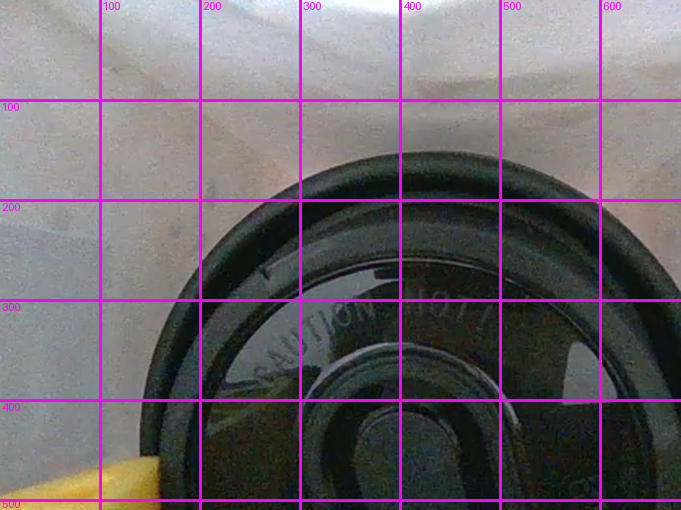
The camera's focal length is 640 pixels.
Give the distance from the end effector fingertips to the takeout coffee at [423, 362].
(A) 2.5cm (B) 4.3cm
(A)
